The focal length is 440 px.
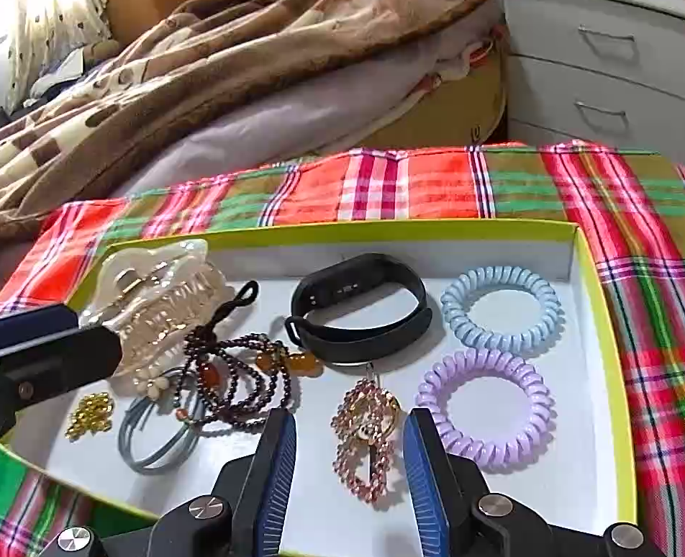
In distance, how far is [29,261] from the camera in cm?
35.7

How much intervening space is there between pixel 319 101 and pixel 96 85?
2.482ft

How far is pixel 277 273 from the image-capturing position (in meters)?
0.244

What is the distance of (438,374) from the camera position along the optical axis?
7.03 inches

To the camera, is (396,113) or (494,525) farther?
(396,113)

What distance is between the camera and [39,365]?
0.346 feet

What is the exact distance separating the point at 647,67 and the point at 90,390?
32.45 inches

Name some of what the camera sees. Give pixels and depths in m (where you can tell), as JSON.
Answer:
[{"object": "grey hair tie", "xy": [155, 441]}, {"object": "pink rhinestone brooch", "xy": [368, 441], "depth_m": 0.165}, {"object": "dark bead bracelet", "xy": [234, 383]}, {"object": "black wristband", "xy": [360, 308], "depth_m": 0.219}]

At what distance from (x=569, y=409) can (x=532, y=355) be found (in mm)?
31

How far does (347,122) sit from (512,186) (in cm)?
39.4

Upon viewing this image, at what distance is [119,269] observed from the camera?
0.737 feet

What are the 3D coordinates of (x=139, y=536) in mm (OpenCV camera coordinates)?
(-40, 50, 69)

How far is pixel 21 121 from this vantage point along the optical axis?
1.142 meters

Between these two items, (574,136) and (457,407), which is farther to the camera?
(574,136)

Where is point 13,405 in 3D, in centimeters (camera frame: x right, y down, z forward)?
(-9.2, 3.3, 9.5)

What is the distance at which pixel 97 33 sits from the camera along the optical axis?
193.5 cm

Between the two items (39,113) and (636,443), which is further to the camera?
(39,113)

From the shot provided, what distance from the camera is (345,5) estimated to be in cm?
88.0
